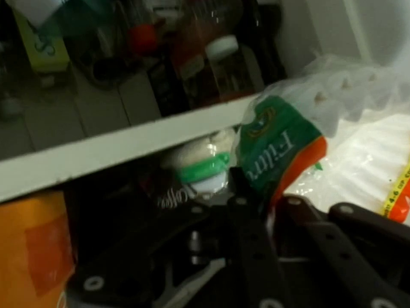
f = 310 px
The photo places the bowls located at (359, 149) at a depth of one hundred ninety millimetres.
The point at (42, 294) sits two hundred three millimetres from the camera.
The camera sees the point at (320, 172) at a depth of one hundred eighty-nine millimetres.
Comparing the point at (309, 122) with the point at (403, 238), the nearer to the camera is the point at (403, 238).
